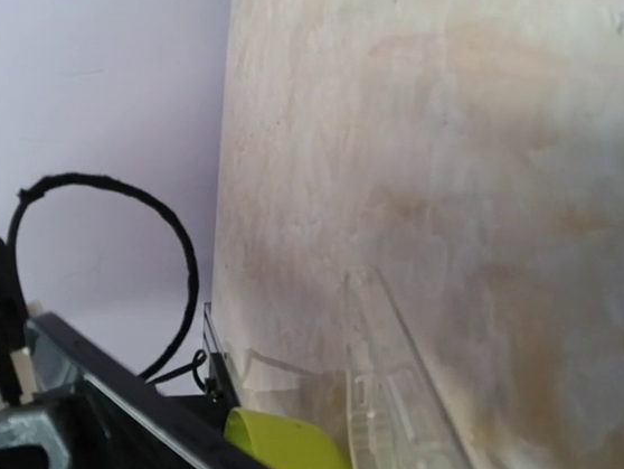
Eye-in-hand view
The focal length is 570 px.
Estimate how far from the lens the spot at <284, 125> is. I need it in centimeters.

38.8 cm.

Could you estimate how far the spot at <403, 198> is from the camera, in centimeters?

22.0 cm.

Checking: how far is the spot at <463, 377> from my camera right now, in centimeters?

17.6 cm.

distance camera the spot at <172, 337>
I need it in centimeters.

72.3 cm.

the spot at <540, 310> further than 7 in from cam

No.

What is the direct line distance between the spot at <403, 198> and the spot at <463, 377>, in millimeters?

75 mm.

